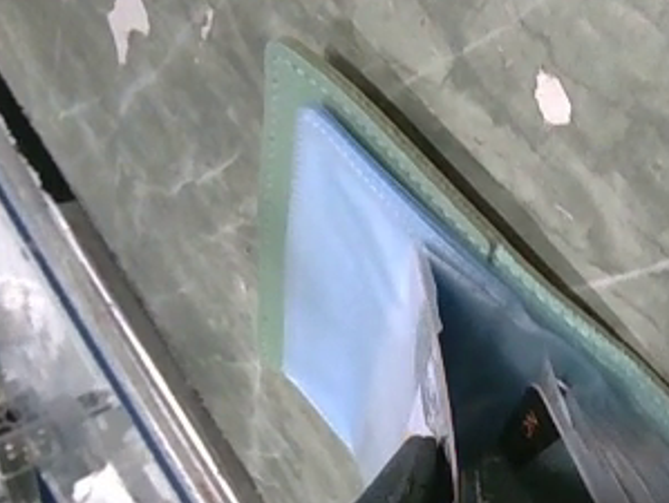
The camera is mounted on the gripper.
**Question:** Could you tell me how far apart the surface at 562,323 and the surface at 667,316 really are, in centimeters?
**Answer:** 1.8 cm

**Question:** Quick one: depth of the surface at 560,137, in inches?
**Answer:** 4.9 in

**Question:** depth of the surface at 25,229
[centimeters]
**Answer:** 45.1 cm

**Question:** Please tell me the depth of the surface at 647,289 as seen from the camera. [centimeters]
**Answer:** 12.1 cm

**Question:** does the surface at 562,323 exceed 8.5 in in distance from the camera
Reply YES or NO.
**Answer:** NO

